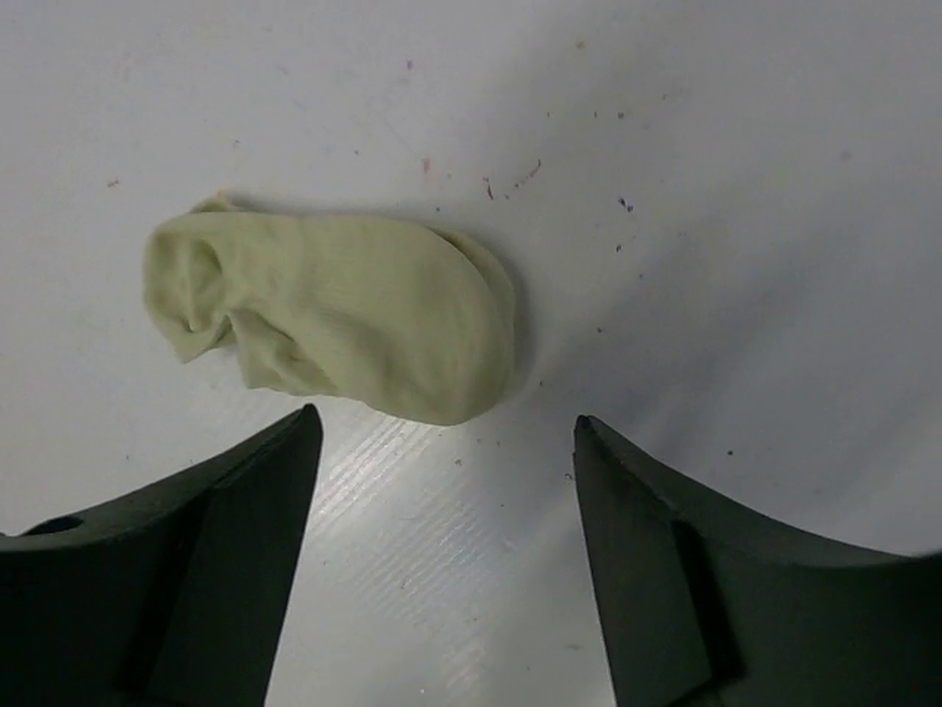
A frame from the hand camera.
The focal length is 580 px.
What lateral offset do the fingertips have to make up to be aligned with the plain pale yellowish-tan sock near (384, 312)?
0.027 m left

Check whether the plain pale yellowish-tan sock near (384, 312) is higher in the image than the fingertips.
yes

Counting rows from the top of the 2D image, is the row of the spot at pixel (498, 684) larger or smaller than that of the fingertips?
larger

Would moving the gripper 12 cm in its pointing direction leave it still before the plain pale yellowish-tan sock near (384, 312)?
no

